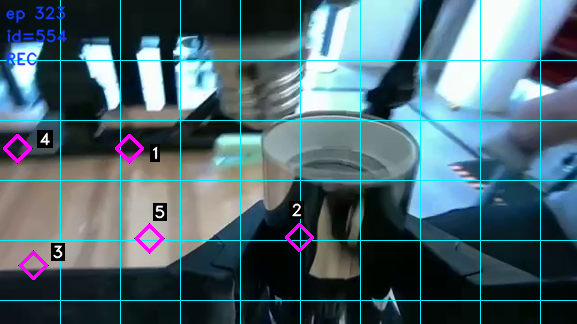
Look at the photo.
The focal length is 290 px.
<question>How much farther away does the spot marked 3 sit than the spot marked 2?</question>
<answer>~29.1cm</answer>
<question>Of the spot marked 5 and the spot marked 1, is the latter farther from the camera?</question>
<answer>yes</answer>
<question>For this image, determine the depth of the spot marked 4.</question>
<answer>~51.0cm</answer>
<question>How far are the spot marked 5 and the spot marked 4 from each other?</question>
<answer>~31.7cm</answer>
